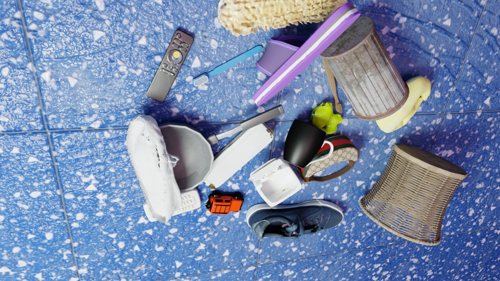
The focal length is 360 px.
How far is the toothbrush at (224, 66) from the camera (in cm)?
76.2
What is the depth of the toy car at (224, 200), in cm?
92.7
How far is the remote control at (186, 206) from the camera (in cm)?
89.7
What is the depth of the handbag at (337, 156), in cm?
94.7
